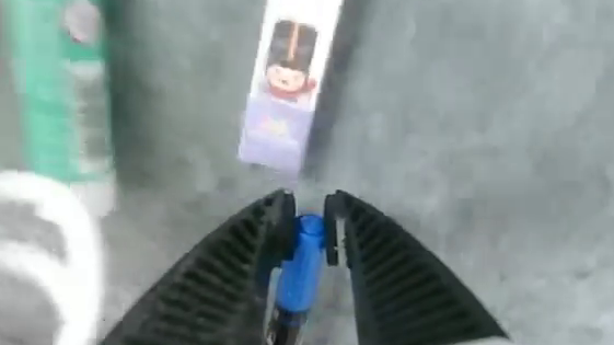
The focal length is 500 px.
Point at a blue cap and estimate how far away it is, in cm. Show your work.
Pixel: (298, 285)
Edge pixels: (292, 311), (312, 214)
Apparent size = √((312 - 292)² + (311 - 214)²) = 99 px
Real size ≈ 2.7 cm
Depth = focal length × real size / apparent size = 500 × 2.7 / 99 = 13.6 cm
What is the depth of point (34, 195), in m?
0.150
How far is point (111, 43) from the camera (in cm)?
13.1
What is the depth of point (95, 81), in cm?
12.1
